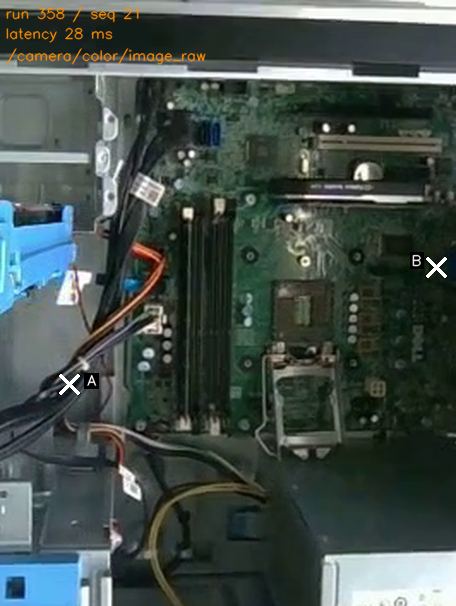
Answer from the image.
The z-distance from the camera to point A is 41 centimetres.
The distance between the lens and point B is 49 centimetres.
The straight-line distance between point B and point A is 26 centimetres.
